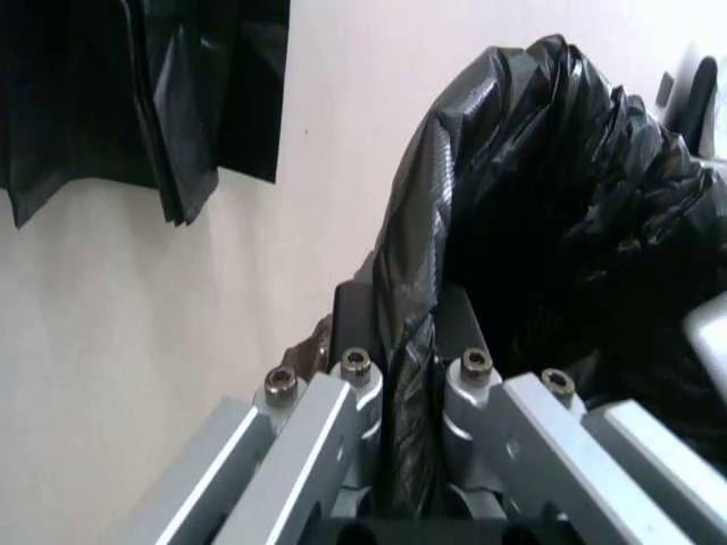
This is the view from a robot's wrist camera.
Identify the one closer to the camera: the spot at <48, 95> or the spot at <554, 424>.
the spot at <554, 424>
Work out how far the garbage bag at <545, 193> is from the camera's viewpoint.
around 17.0 centimetres
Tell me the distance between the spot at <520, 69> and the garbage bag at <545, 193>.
around 4.9 centimetres
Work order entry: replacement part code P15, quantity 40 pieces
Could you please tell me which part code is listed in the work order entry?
P15
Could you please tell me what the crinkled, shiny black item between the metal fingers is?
A black plastic bag
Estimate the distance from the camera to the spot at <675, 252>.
around 17.5 centimetres
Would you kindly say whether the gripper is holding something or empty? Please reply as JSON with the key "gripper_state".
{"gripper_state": "holding something"}
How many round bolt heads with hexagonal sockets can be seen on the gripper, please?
Four
